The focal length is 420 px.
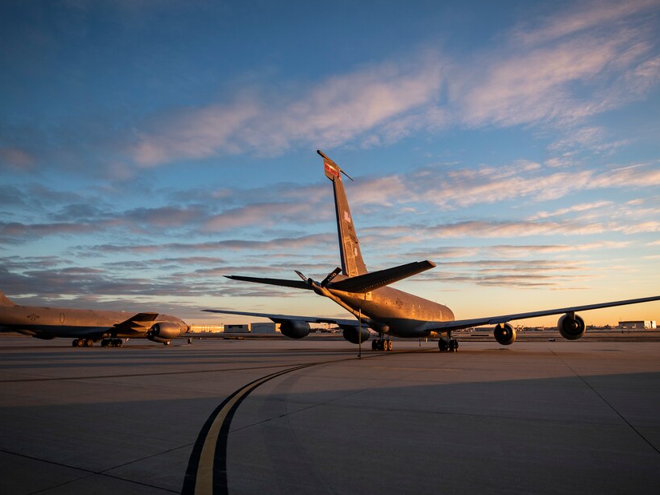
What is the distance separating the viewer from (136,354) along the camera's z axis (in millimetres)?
23877

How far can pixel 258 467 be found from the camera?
4.18 meters

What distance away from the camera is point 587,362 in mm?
18172

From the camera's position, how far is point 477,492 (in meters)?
3.57

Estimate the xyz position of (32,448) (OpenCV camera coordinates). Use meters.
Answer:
(-3.55, 2.41, 4.83)

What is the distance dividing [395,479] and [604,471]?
6.91ft

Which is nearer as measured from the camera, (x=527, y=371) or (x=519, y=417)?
(x=519, y=417)

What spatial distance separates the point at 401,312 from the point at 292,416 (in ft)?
70.3

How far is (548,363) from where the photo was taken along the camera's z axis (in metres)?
17.4

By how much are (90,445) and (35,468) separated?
855 millimetres

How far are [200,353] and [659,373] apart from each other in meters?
22.1

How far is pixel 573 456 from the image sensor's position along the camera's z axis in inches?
181

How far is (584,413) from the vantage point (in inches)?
269

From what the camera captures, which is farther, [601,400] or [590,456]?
[601,400]

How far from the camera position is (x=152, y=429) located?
19.0 feet

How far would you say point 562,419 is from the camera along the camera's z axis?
6442 mm

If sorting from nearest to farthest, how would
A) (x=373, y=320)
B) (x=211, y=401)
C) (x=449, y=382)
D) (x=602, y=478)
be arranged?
(x=602, y=478)
(x=211, y=401)
(x=449, y=382)
(x=373, y=320)

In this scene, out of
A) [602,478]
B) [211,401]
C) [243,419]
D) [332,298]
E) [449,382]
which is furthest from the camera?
[332,298]

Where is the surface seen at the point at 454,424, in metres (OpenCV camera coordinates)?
(1.83, 2.63, 6.11)

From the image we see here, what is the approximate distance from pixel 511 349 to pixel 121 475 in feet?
106

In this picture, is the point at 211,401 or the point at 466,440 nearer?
the point at 466,440

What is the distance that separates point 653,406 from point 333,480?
6839mm

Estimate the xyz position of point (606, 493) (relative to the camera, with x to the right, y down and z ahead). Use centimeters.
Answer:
(237, 213, 357)
